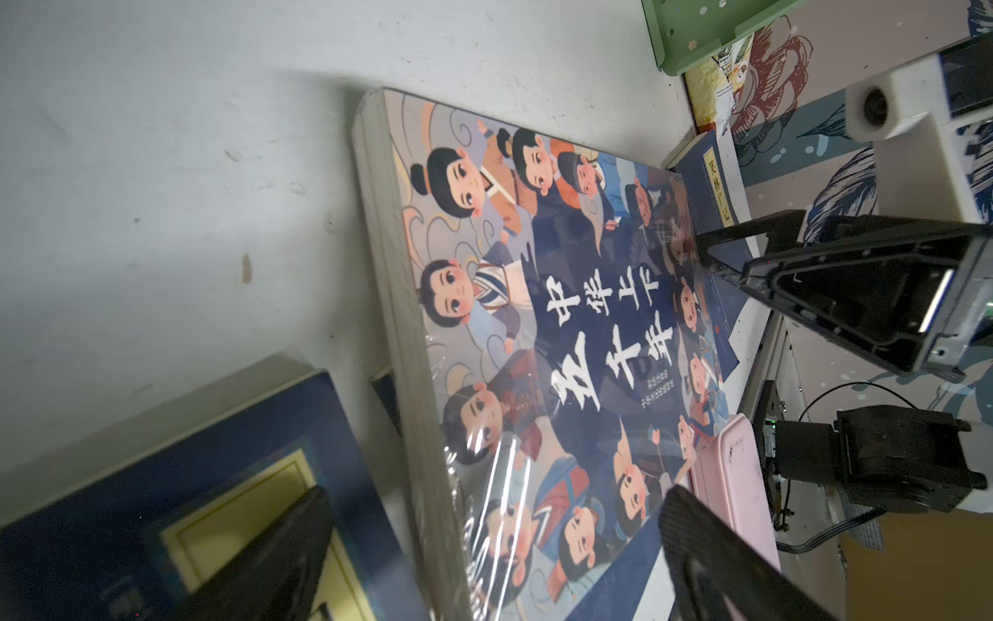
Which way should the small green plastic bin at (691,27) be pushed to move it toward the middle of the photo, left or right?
Left
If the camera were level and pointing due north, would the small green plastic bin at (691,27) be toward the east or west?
East
